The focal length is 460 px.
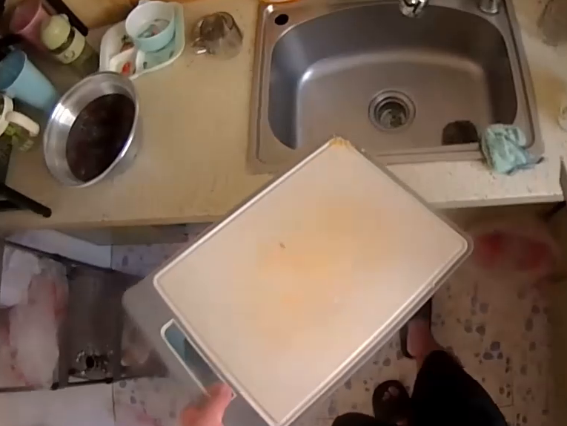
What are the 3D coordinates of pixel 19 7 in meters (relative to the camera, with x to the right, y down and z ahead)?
(-0.662, -0.471, 0.892)

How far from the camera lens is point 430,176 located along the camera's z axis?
777 mm

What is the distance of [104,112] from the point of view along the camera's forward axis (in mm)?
975

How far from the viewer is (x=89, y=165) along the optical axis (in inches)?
36.71

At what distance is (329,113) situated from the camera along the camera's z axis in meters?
1.096

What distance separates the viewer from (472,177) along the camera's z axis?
76.3cm

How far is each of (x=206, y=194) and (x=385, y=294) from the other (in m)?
0.436

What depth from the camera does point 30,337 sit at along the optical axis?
3.290 feet

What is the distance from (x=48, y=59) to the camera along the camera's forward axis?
41.01 inches

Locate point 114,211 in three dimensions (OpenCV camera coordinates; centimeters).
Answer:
(-37.1, 0.0, 95.2)

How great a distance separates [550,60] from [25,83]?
1.142m

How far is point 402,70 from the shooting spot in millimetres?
1028

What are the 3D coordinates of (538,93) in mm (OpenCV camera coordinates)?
(486, -231, 765)

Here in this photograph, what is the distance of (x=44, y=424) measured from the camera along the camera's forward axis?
1103mm
